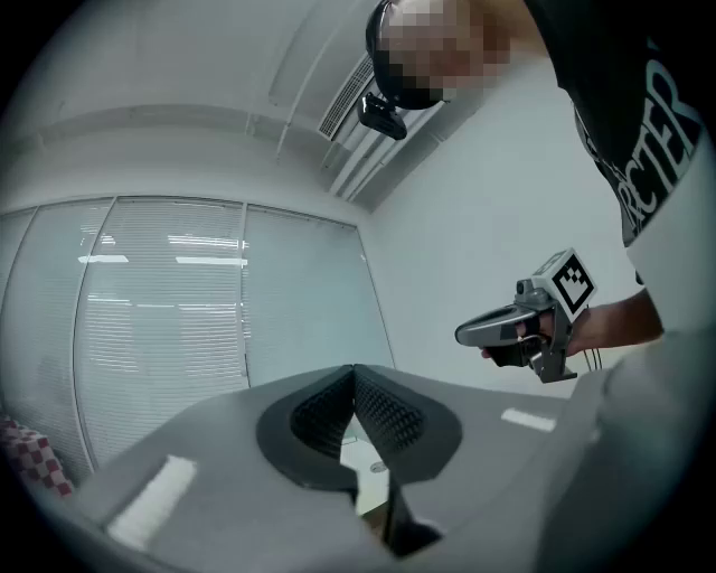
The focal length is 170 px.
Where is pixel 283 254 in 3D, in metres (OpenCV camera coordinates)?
(-0.532, -0.224, 1.144)

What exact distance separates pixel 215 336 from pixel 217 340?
26 mm

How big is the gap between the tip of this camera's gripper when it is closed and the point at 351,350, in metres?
1.139

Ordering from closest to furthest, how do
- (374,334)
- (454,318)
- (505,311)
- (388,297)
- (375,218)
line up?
(505,311) → (454,318) → (374,334) → (388,297) → (375,218)

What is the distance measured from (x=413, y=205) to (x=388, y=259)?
1.932 feet

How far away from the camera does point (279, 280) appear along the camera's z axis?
1.058 m

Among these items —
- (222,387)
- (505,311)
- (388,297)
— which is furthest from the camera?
(388,297)

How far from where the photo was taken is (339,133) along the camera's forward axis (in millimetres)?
1254

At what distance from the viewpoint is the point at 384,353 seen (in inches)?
52.31

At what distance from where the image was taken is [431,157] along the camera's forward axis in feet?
4.493

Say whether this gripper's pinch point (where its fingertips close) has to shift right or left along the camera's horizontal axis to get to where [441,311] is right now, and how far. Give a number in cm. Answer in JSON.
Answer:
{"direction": "right", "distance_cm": 62.6}

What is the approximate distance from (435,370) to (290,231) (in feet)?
5.156

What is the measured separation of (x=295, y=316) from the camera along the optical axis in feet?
3.397

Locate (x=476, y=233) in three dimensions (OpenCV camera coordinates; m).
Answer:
(0.849, -0.377, 1.040)

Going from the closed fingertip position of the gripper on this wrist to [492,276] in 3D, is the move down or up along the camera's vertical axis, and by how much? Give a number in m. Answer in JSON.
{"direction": "up", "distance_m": 0.111}

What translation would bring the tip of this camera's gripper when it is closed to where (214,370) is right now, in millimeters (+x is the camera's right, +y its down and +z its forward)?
(-732, 378, 536)

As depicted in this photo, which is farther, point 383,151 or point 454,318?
point 383,151

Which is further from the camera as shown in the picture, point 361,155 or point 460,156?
point 361,155

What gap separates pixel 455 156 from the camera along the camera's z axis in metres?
1.165

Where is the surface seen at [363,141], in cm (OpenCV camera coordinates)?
(4.9, -133.6, 128.2)

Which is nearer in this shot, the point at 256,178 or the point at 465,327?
the point at 465,327

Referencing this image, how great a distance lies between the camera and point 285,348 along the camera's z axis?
92.1 cm

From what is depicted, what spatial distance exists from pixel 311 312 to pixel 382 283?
77.5 centimetres

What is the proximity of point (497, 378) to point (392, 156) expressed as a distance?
2048 millimetres

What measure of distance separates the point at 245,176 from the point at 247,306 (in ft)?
3.749

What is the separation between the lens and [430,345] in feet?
3.990

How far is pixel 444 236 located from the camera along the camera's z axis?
4.061 feet
